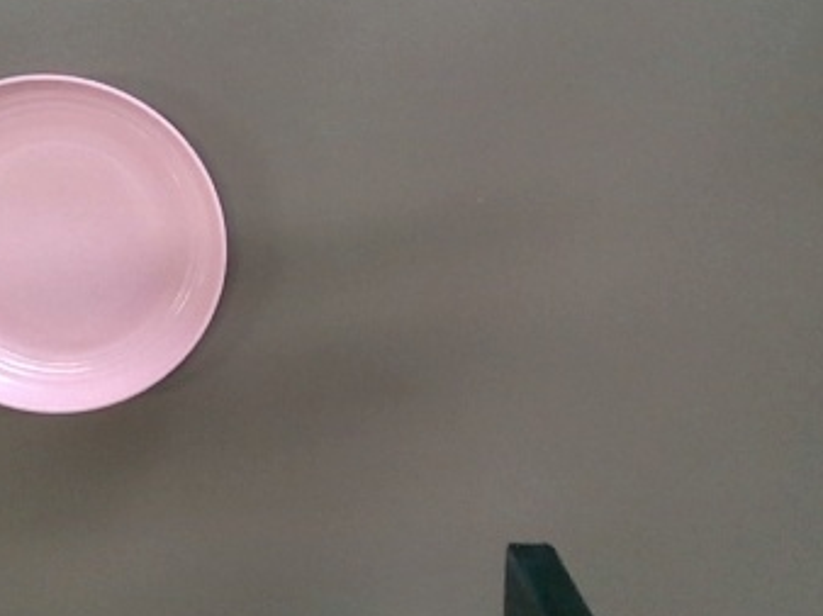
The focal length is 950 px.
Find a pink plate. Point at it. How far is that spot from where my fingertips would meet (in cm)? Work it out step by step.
Where the fingertips would meet: at (230, 564), depth ≈ 16.4 cm
Pink plate: at (52, 244), depth ≈ 56.1 cm
Forward = object depth - fingertip depth = 56.1 - 16.4 = 39.7 cm
Right of the fingertips ≈ -13.1 cm
Down from the fingertips ≈ -4.0 cm
Total distance = √(forward² + right² + down²) = √(39.7² + (-13.1)² + (-4.0)²) = 42.0 cm
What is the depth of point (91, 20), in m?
0.539
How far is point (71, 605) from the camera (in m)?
0.606
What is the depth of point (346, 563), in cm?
60.9
